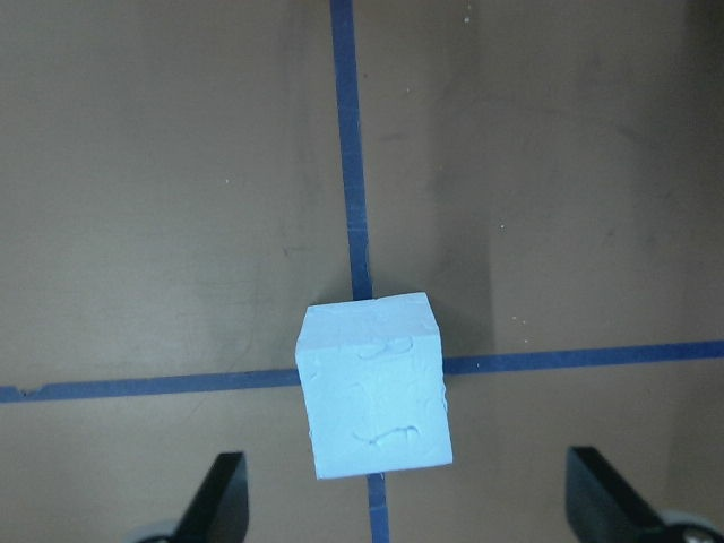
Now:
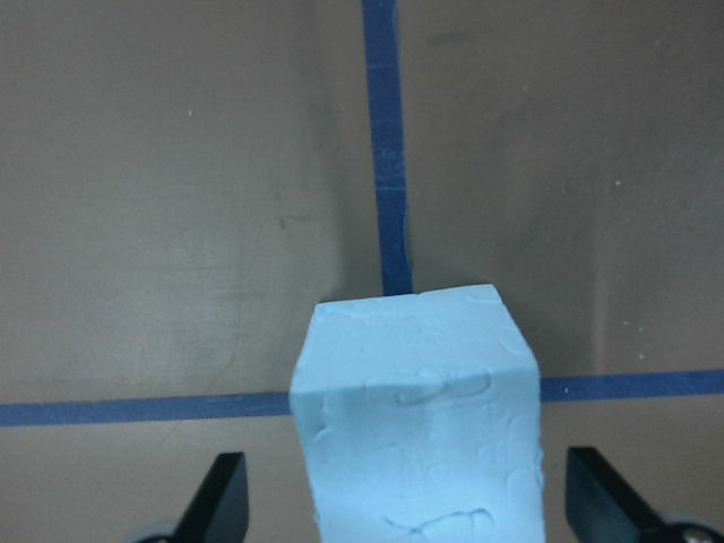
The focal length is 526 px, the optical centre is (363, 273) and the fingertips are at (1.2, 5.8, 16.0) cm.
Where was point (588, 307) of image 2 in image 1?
[489, 307]
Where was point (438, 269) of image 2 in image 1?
[389, 282]
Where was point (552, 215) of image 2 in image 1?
[462, 247]
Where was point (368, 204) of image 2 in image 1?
[342, 239]
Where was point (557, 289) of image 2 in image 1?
[467, 295]
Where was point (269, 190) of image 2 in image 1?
[277, 230]
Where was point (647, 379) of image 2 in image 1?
[532, 357]
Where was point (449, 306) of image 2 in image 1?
[395, 305]
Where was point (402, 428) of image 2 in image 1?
[362, 374]
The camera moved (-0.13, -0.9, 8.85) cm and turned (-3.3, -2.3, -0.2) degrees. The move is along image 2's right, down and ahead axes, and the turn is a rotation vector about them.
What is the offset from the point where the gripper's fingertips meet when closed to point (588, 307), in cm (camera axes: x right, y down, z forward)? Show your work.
Match in image 1: (489, 307)
Lens distortion: small
Corrected for the turn = (489, 307) rotated by (3.3, 2.3, 0.2) degrees = (511, 277)
Disparity in x = 511 - 588 = -77 px
Pixels from centre = 511 - 363 = 148 px
Depth = (focal length * move right - pixels from centre * move ahead) / disparity = (526 * (-0.13) - 148 * 8.85) / (-77) = (-68.38 - 1309.8) / (-77) = -1378.18 / (-77) = 17.9 cm
Right of the camera = (x - centre x) * depth / focal length = (588 - 363) * 17.9 / 526 = 7.7 cm
Down from the camera = (y - centre y) * depth / focal length = (307 - 273) * 17.9 / 526 = 1.2 cm
From the fingertips = (right, down, depth) - fingertips = (7.7, 1.2, 17.9) - (1.2, 5.8, 16.0) = (6.5, -4.6, 1.9) cm
Is that point where the fingertips would close? no
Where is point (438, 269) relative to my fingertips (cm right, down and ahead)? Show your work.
Match in image 1: (389, 282)
Lens distortion: small
Corrected for the turn = (389, 282) rotated by (3.3, 2.3, 0.2) degrees = (410, 252)
Disparity in x = 410 - 438 = -28 px
Pixels from centre = 410 - 363 = 47 px
Depth = (focal length * move right - pixels from centre * move ahead) / disparity = (526 * (-0.13) - 47 * 8.85) / (-28) = (-68.38 - 415.95) / (-28) = -484.33 / (-28) = 17.3 cm
Right of the camera = (x - centre x) * depth / focal length = (438 - 363) * 17.3 / 526 = 2.5 cm
Down from the camera = (y - centre y) * depth / focal length = (269 - 273) * 17.3 / 526 = -0.1 cm
From the fingertips = (right, down, depth) - fingertips = (2.5, -0.1, 17.3) - (1.2, 5.8, 16.0) = (1.3, -5.9, 1.3) cm
Is that point where the fingertips would close? no
